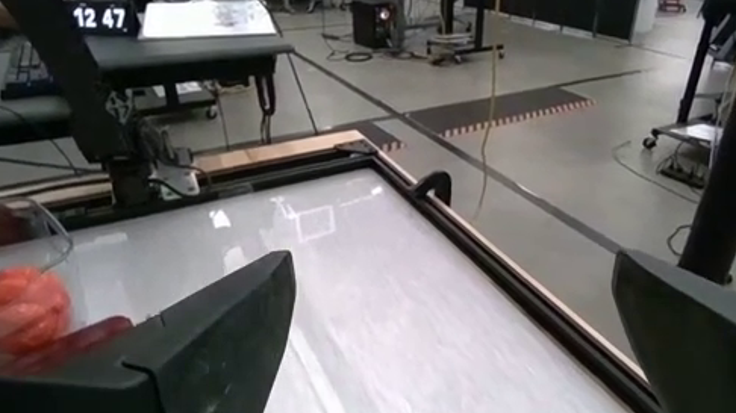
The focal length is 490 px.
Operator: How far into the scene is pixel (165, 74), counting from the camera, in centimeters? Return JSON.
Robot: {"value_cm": 103}
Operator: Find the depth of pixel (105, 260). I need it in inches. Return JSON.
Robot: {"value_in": 25}
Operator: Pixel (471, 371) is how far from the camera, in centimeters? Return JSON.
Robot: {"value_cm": 46}
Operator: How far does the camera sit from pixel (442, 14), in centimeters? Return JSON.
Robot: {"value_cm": 501}
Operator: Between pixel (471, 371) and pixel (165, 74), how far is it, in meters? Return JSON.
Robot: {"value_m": 0.87}
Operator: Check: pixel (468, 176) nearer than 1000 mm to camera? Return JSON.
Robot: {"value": false}
